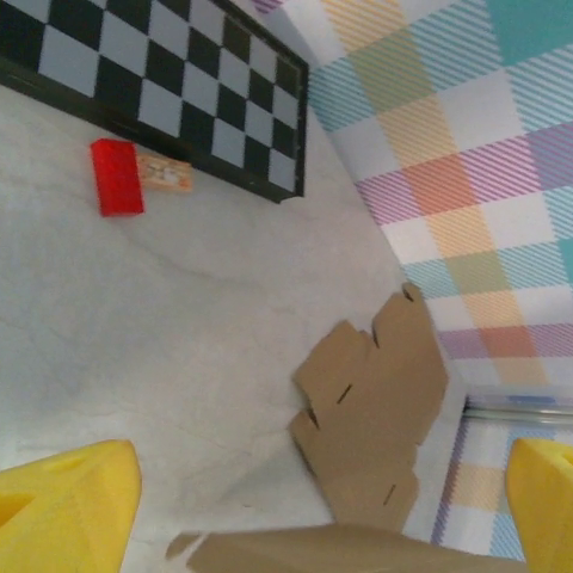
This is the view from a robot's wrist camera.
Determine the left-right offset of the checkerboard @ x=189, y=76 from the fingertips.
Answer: Left by 12.3 cm.
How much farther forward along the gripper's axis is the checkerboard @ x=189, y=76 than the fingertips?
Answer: 41.7 cm.
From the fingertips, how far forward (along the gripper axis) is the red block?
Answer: 32.7 cm.
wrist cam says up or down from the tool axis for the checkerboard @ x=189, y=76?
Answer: Up.
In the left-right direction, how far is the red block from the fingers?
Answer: Left by 17.0 cm.
